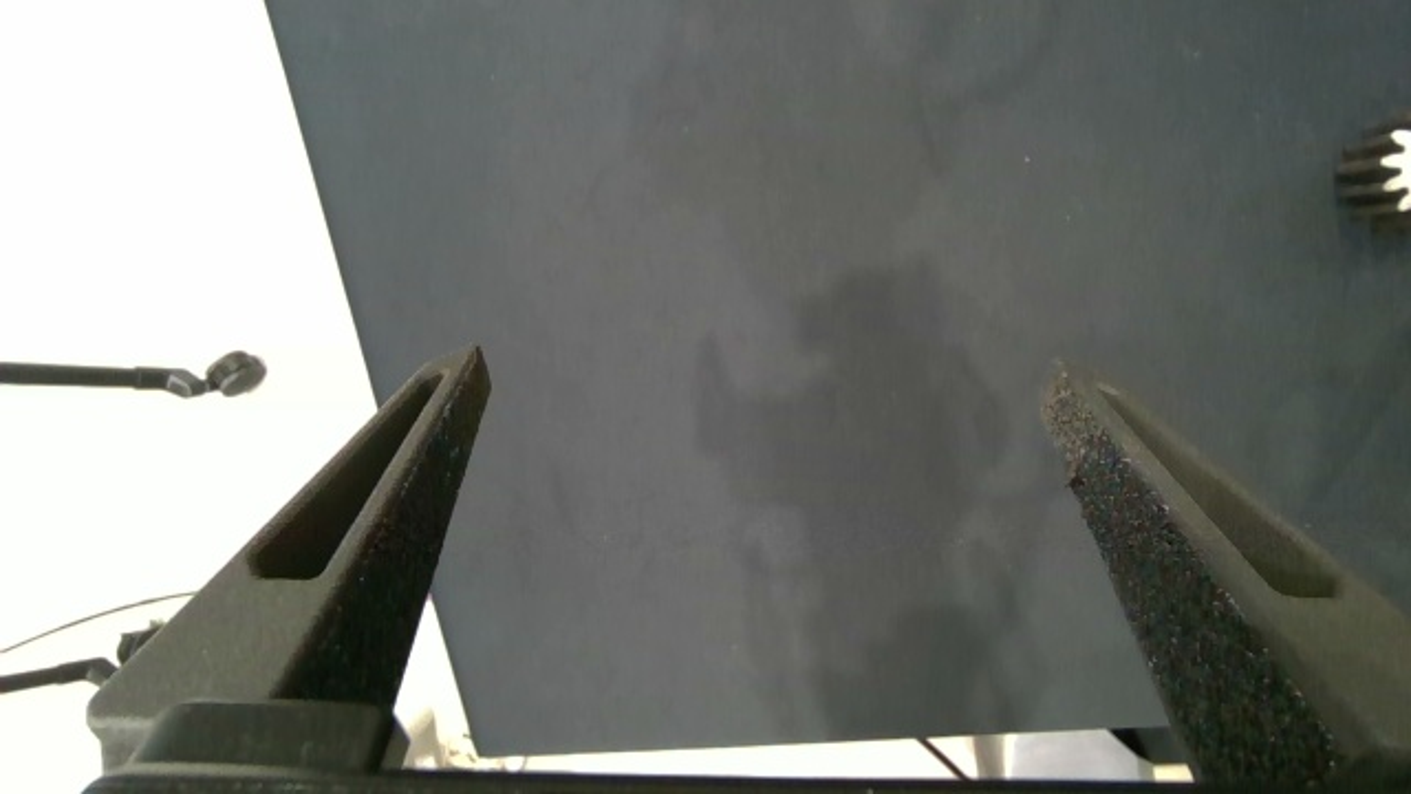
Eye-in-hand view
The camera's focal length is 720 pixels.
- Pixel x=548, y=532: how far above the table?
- about 0.0 centimeters
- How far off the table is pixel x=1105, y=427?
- about 20.6 centimeters
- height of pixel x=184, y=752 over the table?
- about 27.7 centimeters
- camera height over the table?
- about 31.7 centimeters
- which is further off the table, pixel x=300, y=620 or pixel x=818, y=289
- pixel x=300, y=620
